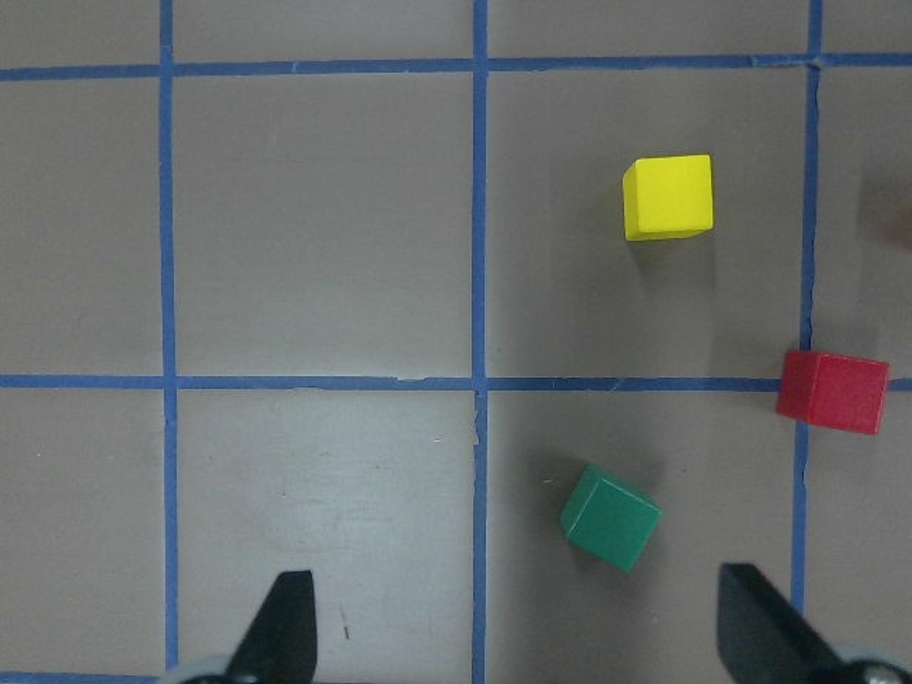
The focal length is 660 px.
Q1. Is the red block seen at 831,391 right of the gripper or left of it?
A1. right

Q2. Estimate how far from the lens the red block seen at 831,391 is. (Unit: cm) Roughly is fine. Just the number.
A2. 44

